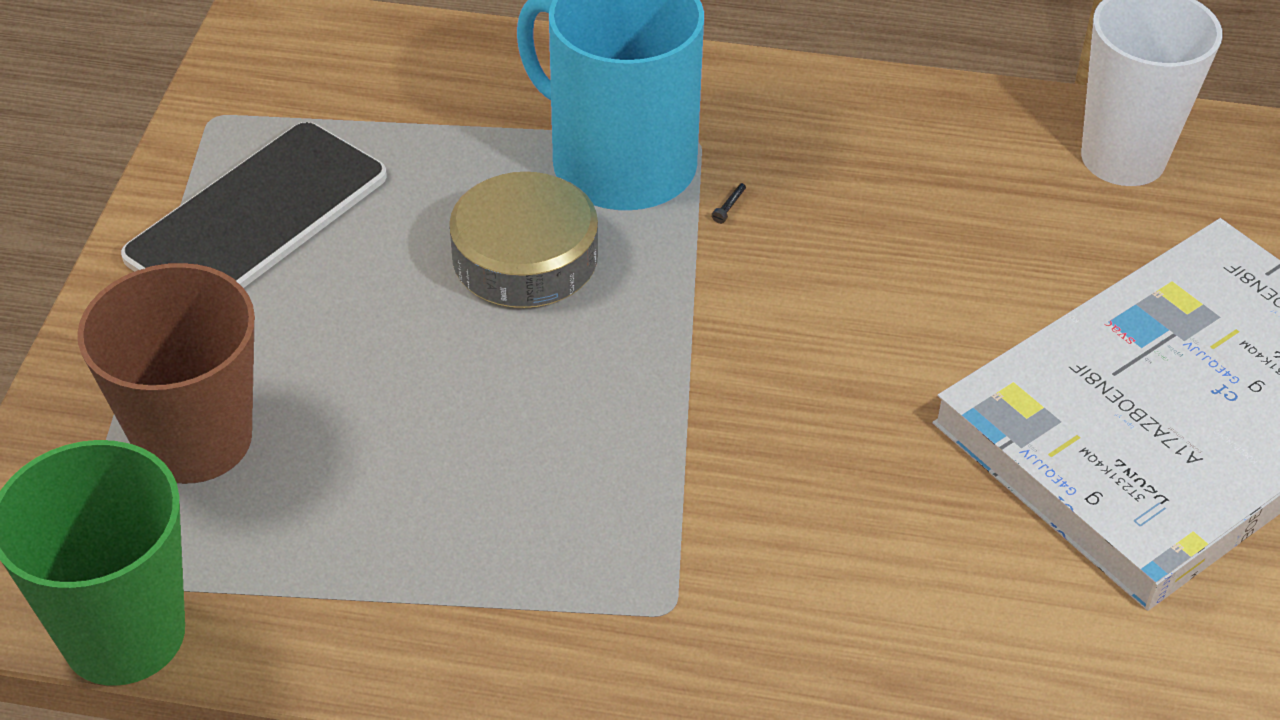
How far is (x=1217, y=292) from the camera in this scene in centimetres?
109.4

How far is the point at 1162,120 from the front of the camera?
3.747 ft

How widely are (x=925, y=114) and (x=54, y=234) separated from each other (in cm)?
122.8

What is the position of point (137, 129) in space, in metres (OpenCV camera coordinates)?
(-0.585, -0.268, 2.260)

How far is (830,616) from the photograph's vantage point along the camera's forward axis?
970 mm

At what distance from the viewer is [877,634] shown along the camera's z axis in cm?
96.3

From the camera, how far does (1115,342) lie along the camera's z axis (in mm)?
1067

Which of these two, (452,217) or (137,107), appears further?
(137,107)

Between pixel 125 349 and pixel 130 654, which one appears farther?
pixel 125 349

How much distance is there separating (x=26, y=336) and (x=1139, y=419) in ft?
4.45

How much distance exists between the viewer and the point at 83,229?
214.6 centimetres

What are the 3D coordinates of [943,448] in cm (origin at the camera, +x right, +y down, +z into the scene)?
(16.3, 4.8, 104.4)

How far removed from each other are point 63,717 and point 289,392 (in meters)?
0.79

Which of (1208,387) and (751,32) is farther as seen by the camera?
(751,32)

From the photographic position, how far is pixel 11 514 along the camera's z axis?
89.7 cm

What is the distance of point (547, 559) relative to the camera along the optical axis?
38.99 inches

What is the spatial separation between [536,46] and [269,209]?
22.6 cm
